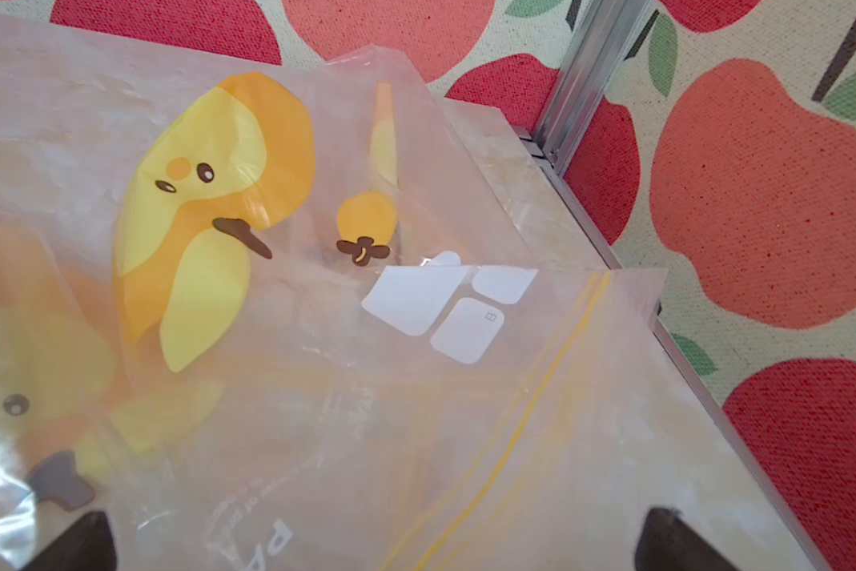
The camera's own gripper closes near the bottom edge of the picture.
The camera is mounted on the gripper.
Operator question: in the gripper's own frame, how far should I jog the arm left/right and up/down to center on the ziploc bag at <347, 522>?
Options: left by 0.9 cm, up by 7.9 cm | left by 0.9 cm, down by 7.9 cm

left by 0.9 cm, down by 7.9 cm

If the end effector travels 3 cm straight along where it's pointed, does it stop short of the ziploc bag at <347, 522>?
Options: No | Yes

Yes

